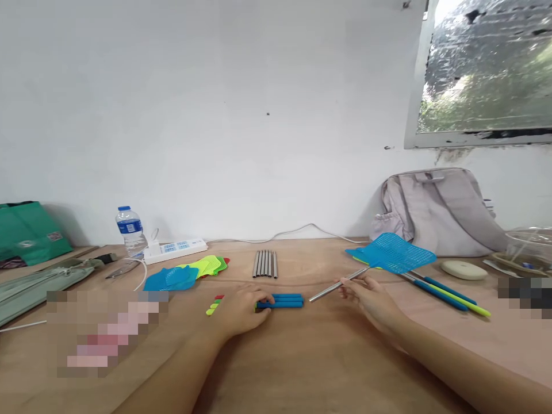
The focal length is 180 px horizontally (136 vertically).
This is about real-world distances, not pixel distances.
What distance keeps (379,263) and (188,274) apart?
0.464m

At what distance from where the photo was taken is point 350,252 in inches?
23.21

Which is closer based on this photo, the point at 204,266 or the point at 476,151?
the point at 204,266

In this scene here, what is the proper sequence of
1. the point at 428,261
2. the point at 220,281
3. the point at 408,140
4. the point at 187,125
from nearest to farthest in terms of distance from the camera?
1. the point at 428,261
2. the point at 220,281
3. the point at 187,125
4. the point at 408,140

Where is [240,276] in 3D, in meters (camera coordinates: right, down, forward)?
(-0.096, 0.244, 0.479)

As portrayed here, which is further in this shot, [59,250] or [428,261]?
[59,250]

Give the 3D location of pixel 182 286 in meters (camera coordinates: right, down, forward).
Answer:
(-0.230, 0.258, 0.434)

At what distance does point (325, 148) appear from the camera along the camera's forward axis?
2.133 feet

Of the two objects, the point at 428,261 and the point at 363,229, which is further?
the point at 363,229

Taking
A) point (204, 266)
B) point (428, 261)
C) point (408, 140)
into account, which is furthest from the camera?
point (408, 140)

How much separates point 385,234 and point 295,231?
34.7 centimetres

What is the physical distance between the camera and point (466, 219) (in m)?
0.592

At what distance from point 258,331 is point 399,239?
36.7cm

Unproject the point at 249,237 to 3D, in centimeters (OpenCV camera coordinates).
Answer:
(-10.5, 15.7, 71.6)

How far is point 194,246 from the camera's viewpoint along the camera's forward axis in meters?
0.645

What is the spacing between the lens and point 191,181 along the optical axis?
642 millimetres

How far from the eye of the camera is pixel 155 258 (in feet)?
1.866

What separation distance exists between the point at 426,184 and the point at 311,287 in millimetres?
602

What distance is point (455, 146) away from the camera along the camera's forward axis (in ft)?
2.453

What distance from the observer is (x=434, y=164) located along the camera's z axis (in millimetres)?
709

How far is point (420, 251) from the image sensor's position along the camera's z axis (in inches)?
15.09

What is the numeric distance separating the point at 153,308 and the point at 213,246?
1.098ft

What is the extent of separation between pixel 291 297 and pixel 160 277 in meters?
0.362
